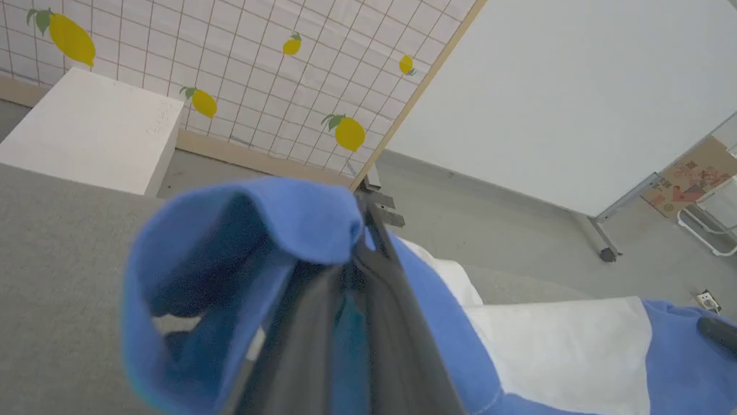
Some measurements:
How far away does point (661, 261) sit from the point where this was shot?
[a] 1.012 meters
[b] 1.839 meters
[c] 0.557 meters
b
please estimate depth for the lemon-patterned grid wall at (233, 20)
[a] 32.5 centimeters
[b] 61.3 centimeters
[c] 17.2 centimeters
b
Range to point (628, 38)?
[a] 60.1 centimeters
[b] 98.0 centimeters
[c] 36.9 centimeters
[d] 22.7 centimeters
b
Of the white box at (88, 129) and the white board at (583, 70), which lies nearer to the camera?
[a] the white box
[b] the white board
a
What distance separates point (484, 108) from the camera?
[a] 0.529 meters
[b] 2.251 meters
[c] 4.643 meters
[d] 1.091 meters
d
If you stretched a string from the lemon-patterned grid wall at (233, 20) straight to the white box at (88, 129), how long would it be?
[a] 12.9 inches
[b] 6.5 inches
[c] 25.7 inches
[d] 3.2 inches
a
